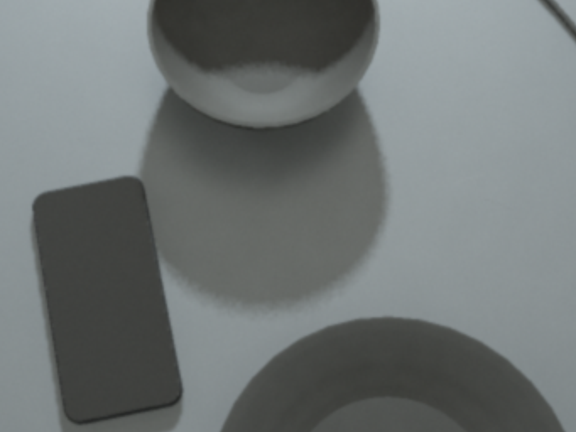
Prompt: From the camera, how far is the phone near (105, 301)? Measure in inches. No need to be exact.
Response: approximately 28 in

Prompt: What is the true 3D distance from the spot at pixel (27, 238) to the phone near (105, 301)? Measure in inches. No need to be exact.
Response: approximately 3 in

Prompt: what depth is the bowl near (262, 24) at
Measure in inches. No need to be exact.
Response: approximately 31 in

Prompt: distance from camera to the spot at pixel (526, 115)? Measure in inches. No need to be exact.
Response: approximately 31 in

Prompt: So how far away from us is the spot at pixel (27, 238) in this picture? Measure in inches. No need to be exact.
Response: approximately 29 in

